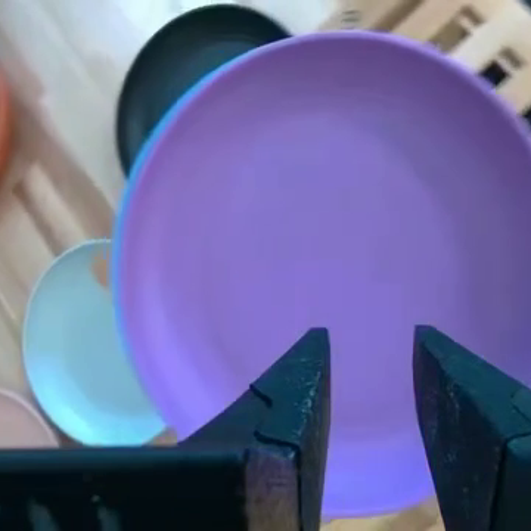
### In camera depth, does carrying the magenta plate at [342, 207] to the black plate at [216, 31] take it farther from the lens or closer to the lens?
farther

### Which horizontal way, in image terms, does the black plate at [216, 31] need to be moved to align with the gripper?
right

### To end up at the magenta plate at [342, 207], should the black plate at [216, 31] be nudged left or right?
right

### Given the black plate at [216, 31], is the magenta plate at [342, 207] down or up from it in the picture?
down

